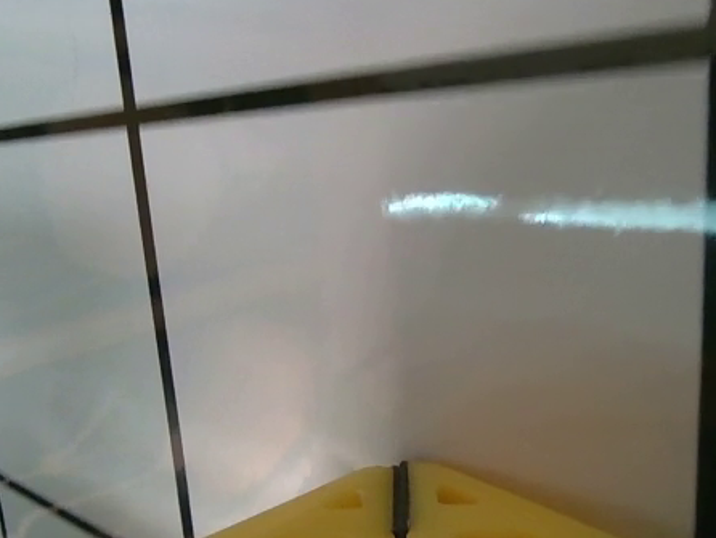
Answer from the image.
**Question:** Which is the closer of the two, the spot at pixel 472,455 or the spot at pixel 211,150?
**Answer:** The spot at pixel 472,455

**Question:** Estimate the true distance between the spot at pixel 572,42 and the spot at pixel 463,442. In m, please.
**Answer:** 0.053 metres

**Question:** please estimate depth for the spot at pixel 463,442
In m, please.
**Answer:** 0.087 metres

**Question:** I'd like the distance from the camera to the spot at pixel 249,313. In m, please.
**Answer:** 0.110 metres

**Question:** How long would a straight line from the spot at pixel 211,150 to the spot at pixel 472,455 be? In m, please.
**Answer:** 0.064 metres

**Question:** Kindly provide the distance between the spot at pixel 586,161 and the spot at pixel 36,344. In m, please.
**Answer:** 0.146 metres

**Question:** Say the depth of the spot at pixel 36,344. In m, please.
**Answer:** 0.164 metres

